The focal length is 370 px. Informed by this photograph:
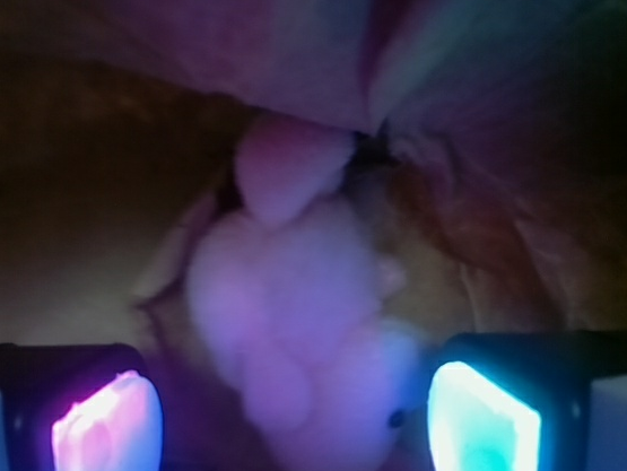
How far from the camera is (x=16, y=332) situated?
7.8cm

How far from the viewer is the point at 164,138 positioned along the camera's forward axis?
0.318 feet

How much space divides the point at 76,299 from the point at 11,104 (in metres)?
0.050

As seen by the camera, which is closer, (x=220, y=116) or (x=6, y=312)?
(x=6, y=312)

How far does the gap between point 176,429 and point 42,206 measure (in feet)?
0.209

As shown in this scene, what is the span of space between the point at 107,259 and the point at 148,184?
22mm

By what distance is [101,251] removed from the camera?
87 millimetres

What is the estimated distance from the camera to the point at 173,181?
96 millimetres

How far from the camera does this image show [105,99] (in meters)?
0.090

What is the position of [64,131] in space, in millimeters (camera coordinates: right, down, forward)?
(-63, -27, 88)

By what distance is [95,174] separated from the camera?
0.296 feet

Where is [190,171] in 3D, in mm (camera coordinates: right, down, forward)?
(-33, -17, 98)

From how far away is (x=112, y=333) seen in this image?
8.4cm

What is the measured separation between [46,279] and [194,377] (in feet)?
0.140

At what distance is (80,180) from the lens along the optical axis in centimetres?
8.9

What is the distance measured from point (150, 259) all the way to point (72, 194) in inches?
1.01

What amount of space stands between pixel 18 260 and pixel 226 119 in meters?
0.064

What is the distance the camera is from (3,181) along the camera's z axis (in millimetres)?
83

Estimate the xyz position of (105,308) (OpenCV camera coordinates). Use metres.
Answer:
(-0.050, 0.018, 0.085)
